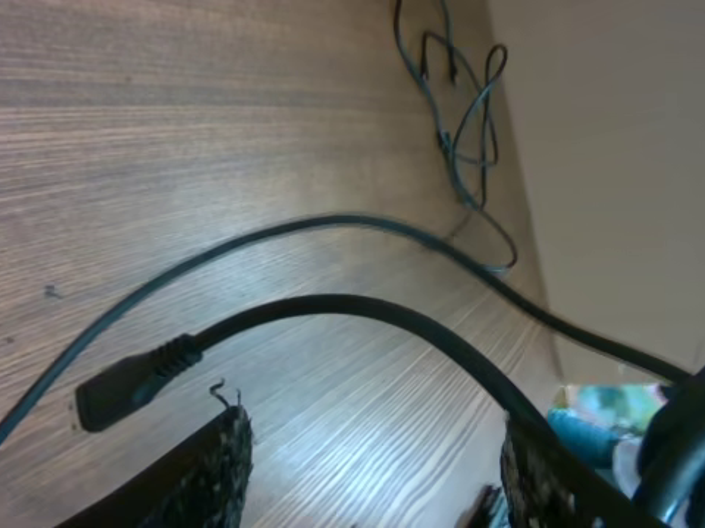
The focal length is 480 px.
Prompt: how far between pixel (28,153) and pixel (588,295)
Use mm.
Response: approx. 849 millimeters

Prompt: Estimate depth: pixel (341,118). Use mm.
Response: approx. 447 millimeters

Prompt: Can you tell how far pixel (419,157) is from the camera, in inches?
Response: approx. 21.8 inches

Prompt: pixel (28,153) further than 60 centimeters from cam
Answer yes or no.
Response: no

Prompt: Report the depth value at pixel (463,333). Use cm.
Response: approx. 59.5 centimeters

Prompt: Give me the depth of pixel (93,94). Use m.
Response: approx. 0.274 meters

